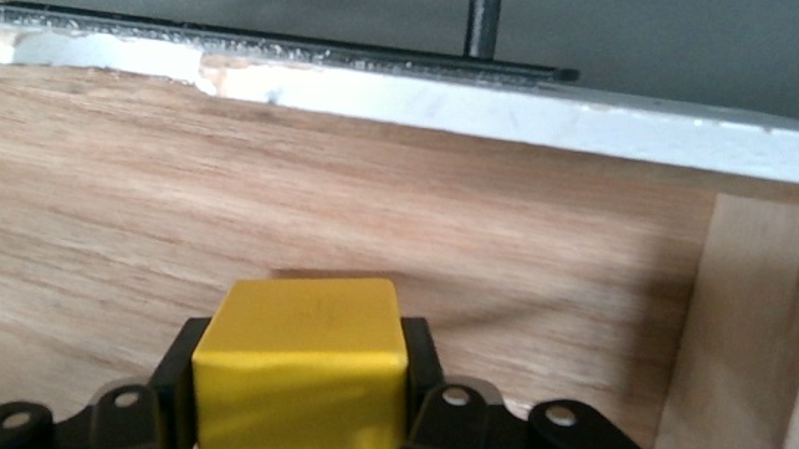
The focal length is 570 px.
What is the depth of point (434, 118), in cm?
10.4
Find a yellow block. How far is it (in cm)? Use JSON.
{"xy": [300, 358], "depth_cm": 12.4}
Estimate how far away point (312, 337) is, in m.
0.131
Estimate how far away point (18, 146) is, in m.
0.189
